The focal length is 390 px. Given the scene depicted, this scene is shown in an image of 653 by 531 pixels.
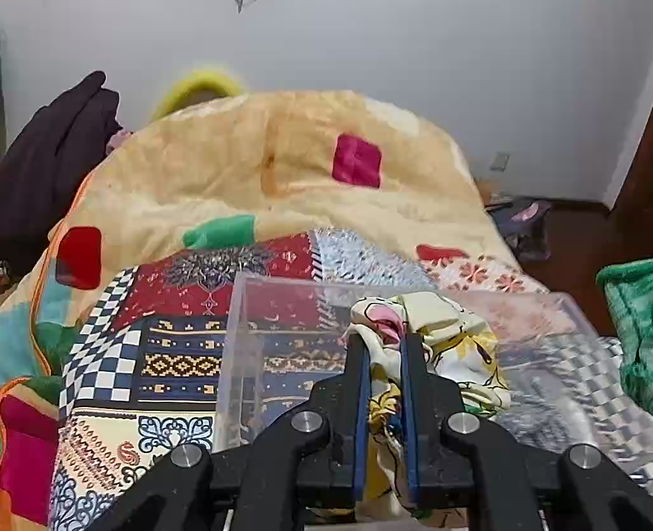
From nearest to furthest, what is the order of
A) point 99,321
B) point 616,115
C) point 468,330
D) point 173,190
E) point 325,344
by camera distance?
point 468,330, point 325,344, point 99,321, point 173,190, point 616,115

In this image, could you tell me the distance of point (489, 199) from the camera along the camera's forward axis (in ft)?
4.411

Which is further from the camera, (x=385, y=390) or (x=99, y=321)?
(x=99, y=321)

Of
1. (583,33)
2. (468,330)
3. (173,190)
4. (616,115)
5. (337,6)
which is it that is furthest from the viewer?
(616,115)

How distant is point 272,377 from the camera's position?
10.83 inches

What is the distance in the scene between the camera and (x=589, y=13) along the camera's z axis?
3.901 ft

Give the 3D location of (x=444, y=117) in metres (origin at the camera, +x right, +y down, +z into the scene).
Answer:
(0.471, -0.607, 1.478)

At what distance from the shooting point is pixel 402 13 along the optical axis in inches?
46.87

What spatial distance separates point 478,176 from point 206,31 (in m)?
1.315

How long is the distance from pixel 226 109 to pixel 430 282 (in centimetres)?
45.0

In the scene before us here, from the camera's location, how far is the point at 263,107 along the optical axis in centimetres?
63.0

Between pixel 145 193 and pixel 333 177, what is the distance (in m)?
0.306

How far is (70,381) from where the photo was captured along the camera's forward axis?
254 millimetres

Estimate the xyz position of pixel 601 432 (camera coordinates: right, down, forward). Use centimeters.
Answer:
(22.4, 14.7, 24.9)

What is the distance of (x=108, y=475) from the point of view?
19.0 cm

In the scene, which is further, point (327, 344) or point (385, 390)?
point (327, 344)

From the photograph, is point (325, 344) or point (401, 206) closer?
point (325, 344)

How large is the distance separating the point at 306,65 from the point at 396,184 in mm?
877

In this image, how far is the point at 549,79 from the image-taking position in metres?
1.401

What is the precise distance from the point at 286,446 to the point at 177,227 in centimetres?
49.1

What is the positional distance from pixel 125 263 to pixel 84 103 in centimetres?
43.8

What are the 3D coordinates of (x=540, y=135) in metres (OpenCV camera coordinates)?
(0.992, -0.617, 1.579)

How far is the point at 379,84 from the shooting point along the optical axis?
1361 millimetres
